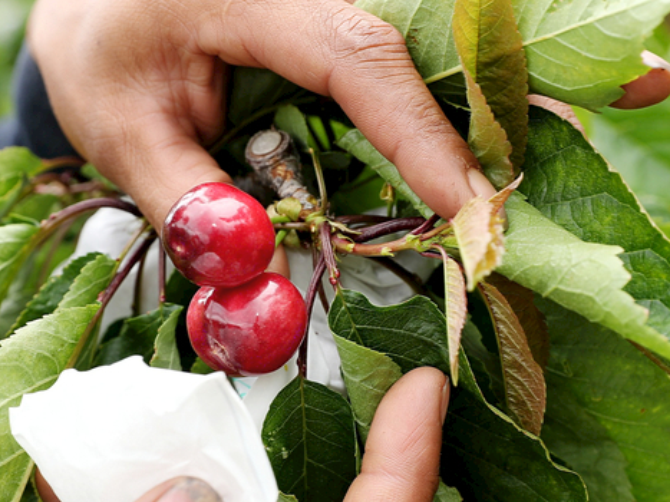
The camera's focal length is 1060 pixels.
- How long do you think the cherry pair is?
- 4.1 cm
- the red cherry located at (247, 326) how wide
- 2.5 cm
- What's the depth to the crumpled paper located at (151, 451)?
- 21.4 cm
